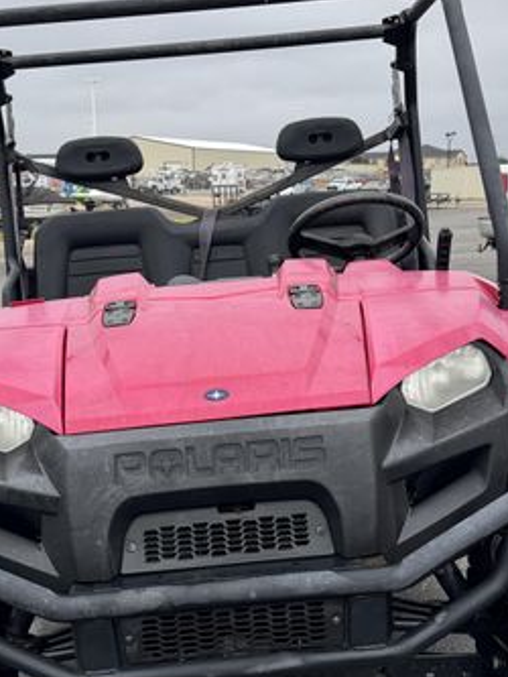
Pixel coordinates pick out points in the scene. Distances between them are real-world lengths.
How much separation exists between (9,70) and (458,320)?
2.14m

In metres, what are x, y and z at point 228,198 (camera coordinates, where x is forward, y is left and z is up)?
(3.74, 0.10, 0.55)

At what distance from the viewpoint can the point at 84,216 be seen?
341 cm

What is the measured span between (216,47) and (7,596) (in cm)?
240

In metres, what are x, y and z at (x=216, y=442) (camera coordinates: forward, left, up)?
(1.75, 0.07, -0.19)

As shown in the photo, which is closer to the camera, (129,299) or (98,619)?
(98,619)

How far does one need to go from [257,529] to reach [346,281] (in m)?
0.76

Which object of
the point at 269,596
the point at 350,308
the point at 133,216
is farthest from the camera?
the point at 133,216

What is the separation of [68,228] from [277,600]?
2.03m

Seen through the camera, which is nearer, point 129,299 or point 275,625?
point 275,625

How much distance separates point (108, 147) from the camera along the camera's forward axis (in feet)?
11.3

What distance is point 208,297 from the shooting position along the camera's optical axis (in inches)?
84.4

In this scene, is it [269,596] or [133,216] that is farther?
[133,216]

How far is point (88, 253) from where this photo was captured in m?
3.43

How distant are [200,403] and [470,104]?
110cm

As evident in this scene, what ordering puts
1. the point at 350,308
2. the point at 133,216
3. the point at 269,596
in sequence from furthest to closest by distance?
1. the point at 133,216
2. the point at 350,308
3. the point at 269,596

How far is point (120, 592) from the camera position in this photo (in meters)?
1.71

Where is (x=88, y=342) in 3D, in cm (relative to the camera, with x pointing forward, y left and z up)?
(200, 35, -1)

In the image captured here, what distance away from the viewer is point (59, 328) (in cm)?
209

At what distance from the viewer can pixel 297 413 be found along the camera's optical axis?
1779 mm

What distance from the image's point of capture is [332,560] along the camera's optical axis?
5.77 feet

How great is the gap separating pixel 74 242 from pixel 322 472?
1957 millimetres

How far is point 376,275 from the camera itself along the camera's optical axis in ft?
7.80
